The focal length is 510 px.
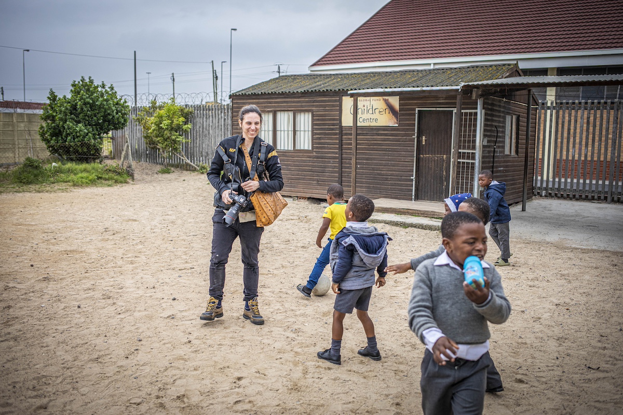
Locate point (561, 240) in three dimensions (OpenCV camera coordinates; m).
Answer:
(4.29, 0.57, 8.70)

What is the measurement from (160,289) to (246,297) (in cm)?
148

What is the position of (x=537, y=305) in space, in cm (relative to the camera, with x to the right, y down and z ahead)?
(240, 105, 539)

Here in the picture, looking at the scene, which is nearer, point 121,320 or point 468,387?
point 468,387

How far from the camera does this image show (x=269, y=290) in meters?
5.88

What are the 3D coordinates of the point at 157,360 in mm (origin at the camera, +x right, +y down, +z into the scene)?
(-1205, 1197, 3957)

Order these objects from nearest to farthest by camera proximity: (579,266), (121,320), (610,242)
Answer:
(121,320) < (579,266) < (610,242)

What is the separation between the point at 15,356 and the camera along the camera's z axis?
13.1ft

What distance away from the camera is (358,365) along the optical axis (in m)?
3.94

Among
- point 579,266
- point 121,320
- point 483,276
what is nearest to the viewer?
point 483,276

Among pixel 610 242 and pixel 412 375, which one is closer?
pixel 412 375

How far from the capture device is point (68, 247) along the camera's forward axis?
7648 mm

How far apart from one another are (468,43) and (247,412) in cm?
1628

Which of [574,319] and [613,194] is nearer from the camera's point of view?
[574,319]

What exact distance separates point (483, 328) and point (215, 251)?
2.76m

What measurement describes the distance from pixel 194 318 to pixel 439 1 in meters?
17.8

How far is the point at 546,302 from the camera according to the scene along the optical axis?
5.52m

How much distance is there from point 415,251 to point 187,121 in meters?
14.4

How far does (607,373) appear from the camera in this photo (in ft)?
12.5

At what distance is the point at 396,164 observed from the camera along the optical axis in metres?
12.2

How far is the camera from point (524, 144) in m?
13.5

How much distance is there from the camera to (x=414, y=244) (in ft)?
27.6

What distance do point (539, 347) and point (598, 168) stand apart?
11.2 m
